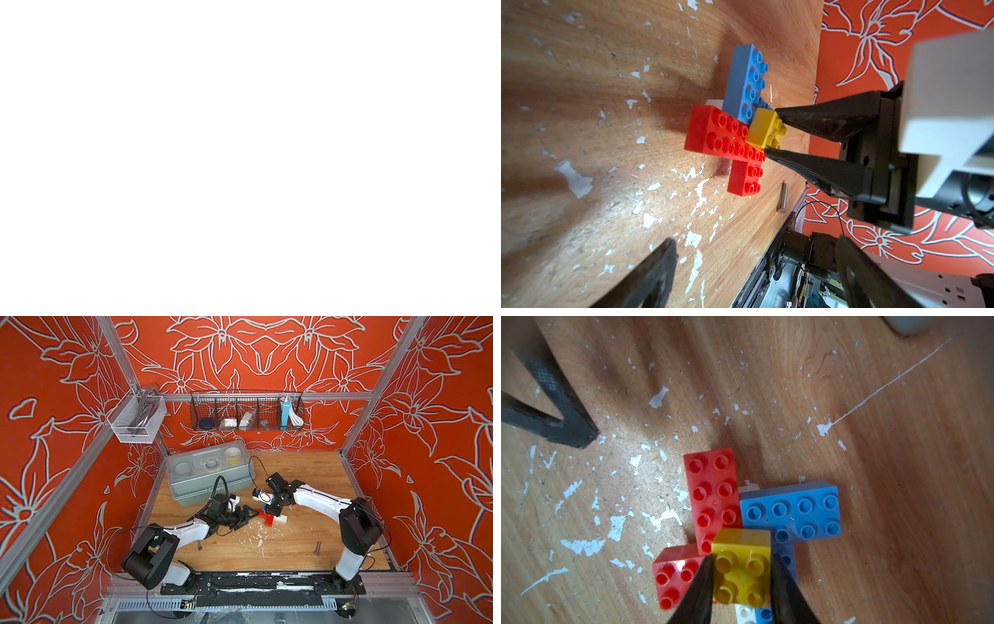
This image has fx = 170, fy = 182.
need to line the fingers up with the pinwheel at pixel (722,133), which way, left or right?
left

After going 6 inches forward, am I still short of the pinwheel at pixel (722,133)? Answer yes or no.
No

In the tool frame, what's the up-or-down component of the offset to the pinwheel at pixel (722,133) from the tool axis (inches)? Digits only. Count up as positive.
1.6

